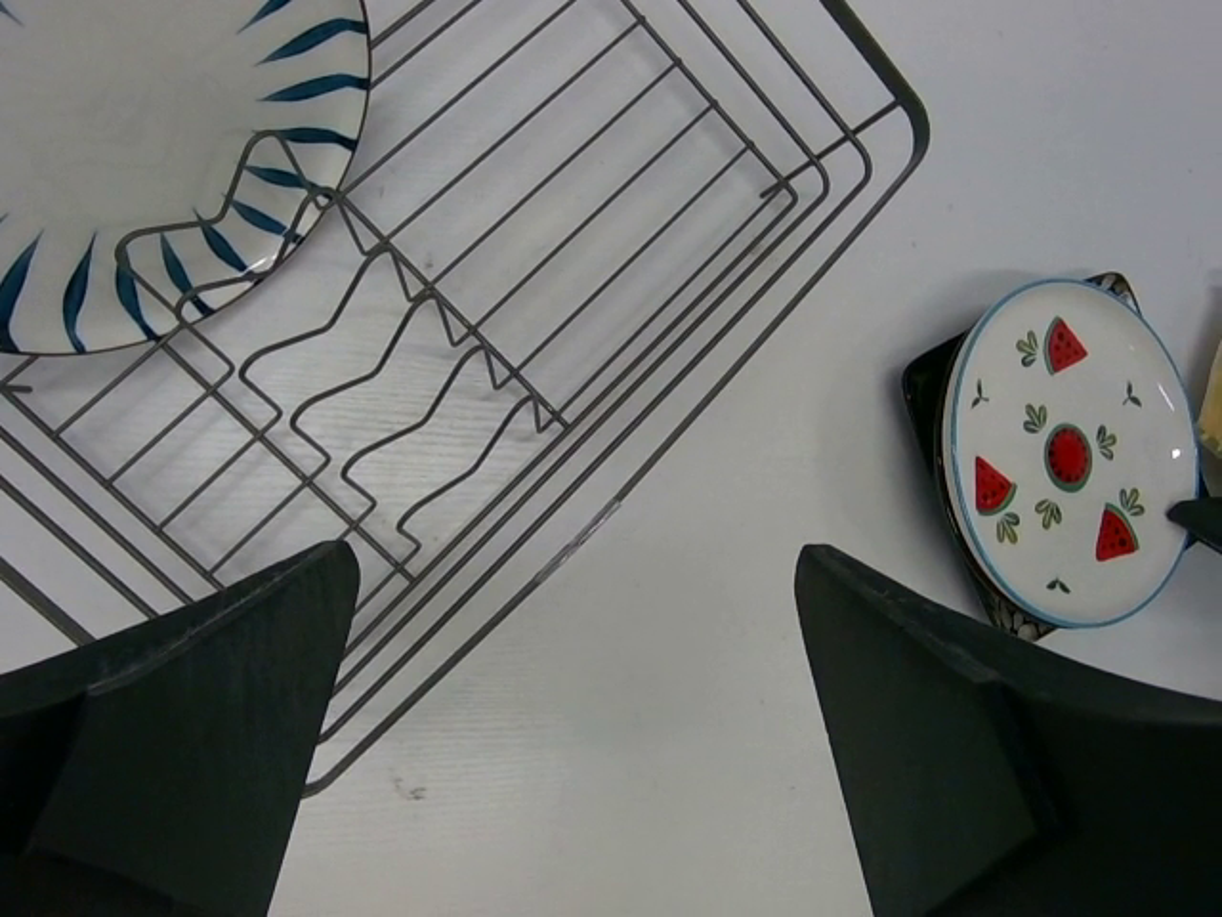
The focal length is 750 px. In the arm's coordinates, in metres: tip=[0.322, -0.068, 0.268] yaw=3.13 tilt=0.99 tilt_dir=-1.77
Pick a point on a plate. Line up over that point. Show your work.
Plate: pixel (1066, 419)
Going straight down, the gripper lands at: (458, 541)
Error right in the picture ≈ 0.351 m
Error up in the picture ≈ 0.075 m
Picture right, in the arm's axes = (cos(yaw), sin(yaw)) = (cos(3.13), sin(3.13)) = (-1.000, 0.012)
Picture up, in the arm's axes = (-sin(yaw), cos(yaw)) = (-0.012, -1.000)
Move = error right × picture right + error up × picture up = 0.351 × (-1.000, 0.012) + 0.075 × (-0.012, -1.000) = (-0.352, -0.071) m
Goal = tip + move = (0.322, -0.068) + (-0.352, -0.071) = (-0.030, -0.139) m
Length of the move = √((-0.352)² + (-0.071)²) = 0.359 m
Already lined up (within 0.02 m)? 0.359 ≥ 0.02, so no
